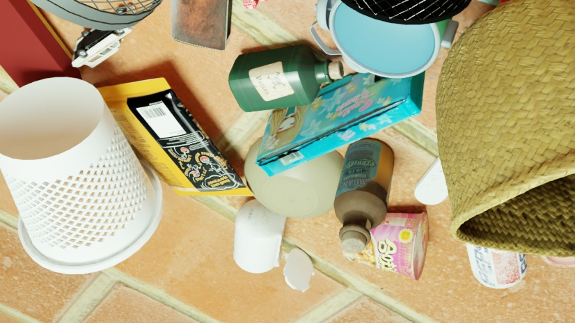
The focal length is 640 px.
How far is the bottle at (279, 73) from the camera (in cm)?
76.4
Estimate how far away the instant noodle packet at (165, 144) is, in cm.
88.7
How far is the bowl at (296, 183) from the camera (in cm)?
89.6
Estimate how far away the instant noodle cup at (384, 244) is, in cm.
91.9
